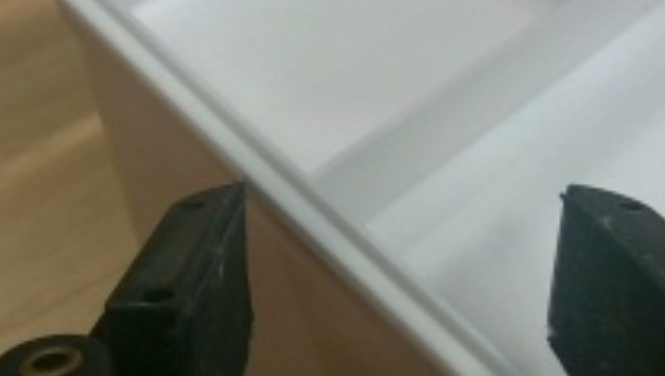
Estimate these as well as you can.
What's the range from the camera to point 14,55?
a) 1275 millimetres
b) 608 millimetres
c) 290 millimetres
c) 290 millimetres
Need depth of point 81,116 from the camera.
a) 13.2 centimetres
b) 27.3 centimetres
b) 27.3 centimetres
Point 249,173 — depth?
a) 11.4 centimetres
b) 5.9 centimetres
a) 11.4 centimetres
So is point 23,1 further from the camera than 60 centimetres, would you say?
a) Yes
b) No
b) No
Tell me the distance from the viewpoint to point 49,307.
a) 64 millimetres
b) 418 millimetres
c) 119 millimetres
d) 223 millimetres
d) 223 millimetres
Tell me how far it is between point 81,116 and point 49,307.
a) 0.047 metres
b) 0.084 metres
b) 0.084 metres
